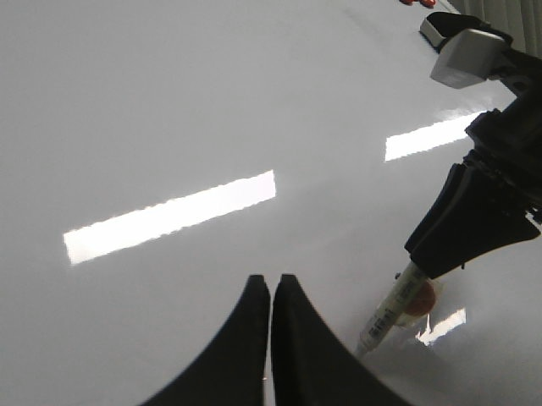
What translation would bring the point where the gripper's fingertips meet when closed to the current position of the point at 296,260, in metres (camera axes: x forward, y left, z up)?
(0.222, -0.021, -0.028)

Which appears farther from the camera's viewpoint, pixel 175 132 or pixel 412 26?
pixel 412 26

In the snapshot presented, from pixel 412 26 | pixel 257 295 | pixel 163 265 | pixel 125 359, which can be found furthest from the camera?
pixel 412 26

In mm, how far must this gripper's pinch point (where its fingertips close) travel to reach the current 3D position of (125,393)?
184

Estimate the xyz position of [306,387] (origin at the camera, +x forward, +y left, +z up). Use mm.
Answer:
(65, -5, -31)

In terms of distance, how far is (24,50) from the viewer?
39.9 cm

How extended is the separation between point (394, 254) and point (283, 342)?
0.31m

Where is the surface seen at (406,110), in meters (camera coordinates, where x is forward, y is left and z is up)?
(0.512, -0.164, 0.093)

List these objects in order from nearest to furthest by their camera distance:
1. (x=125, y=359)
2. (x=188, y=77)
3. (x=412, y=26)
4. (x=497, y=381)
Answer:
(x=125, y=359)
(x=497, y=381)
(x=188, y=77)
(x=412, y=26)

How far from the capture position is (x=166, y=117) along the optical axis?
0.40 metres

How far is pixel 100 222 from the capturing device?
310 millimetres

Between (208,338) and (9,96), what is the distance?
27.0 cm

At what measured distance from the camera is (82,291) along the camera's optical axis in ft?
0.90

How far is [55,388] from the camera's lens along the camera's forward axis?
0.793ft

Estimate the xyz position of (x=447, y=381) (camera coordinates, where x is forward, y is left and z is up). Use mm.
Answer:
(322, -135, -149)

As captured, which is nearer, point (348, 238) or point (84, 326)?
point (84, 326)

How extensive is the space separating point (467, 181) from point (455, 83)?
6.3cm

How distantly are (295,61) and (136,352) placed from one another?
376 millimetres

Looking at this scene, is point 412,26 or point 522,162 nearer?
point 522,162

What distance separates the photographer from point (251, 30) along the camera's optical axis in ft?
1.72

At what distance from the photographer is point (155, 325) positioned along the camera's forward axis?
277 mm

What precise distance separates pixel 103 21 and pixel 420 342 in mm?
442

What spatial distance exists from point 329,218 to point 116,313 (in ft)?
0.63

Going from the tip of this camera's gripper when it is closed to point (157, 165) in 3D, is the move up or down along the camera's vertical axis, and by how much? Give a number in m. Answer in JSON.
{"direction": "up", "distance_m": 0.051}

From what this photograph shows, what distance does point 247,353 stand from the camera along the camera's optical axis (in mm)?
75

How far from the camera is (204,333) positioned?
28.4 centimetres

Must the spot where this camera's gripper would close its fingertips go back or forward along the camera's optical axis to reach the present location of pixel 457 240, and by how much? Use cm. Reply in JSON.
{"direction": "forward", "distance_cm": 14.8}
